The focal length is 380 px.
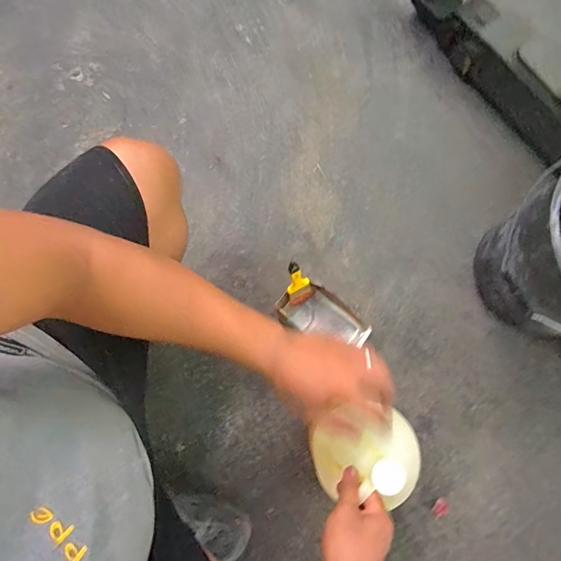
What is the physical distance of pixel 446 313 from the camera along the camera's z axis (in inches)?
30.54

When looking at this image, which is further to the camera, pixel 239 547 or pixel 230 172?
pixel 230 172

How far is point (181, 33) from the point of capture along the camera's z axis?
0.922m

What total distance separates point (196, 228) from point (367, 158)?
1.348ft

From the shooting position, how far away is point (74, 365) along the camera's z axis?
44.7cm

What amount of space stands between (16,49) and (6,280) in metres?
0.948

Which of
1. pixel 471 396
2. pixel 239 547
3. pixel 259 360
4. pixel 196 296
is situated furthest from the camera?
pixel 471 396

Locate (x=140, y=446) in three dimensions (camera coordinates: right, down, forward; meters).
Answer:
(-0.153, 0.183, 0.424)

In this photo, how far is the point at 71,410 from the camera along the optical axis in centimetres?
36.9

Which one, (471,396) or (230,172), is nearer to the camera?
(471,396)

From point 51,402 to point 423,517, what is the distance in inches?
27.49

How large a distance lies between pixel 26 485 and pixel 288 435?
1.805 ft

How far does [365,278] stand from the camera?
794 millimetres

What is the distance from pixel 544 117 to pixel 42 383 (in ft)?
3.144

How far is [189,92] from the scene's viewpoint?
2.945ft

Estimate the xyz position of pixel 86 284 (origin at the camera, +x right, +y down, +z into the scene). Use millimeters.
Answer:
(-159, 4, 321)

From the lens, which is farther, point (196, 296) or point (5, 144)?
point (5, 144)

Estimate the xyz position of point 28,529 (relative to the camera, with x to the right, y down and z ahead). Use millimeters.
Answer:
(-157, 155, 243)

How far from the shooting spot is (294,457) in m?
0.739

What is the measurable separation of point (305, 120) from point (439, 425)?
28.44 inches

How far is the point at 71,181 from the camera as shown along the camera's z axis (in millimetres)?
474

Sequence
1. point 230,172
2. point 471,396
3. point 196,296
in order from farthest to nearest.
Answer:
point 230,172 > point 471,396 > point 196,296

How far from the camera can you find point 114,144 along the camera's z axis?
0.476 meters
